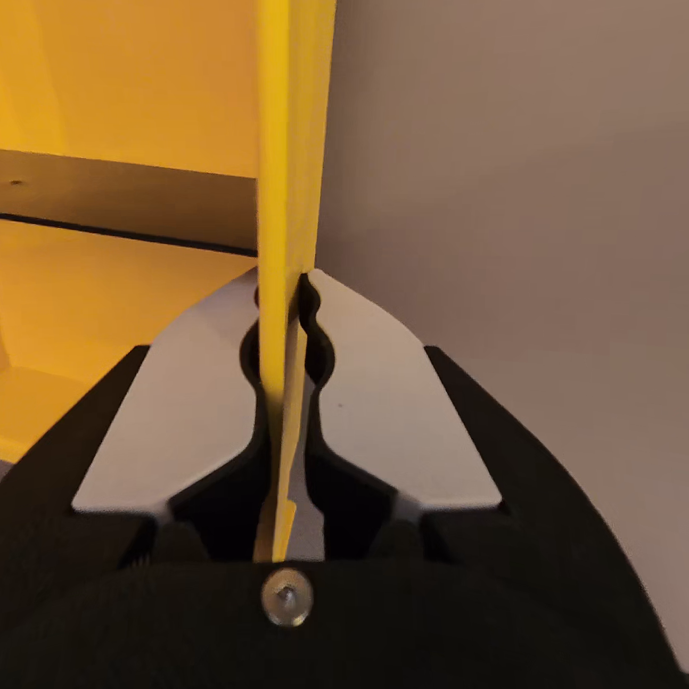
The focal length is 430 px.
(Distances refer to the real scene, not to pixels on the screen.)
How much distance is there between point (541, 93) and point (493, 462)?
14.0 cm

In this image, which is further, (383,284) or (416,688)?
(383,284)

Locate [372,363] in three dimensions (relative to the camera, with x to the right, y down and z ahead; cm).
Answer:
(0.5, 0.3, 9.3)

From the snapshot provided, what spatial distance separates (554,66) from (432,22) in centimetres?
4.5

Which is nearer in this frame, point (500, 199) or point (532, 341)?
point (500, 199)

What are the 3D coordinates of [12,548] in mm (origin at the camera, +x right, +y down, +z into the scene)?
(-46, 27, 57)

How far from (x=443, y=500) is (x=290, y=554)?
0.990 ft

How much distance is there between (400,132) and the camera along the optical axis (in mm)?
169

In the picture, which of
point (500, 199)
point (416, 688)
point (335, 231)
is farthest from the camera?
point (335, 231)

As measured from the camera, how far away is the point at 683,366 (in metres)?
0.193

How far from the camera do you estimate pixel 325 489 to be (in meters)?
0.076

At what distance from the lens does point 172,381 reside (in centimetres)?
8.4

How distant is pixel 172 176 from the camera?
5.90 inches

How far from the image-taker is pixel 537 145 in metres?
0.162

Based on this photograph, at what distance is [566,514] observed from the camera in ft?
0.232

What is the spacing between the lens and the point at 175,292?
0.181 m

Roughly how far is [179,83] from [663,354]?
21.7 centimetres
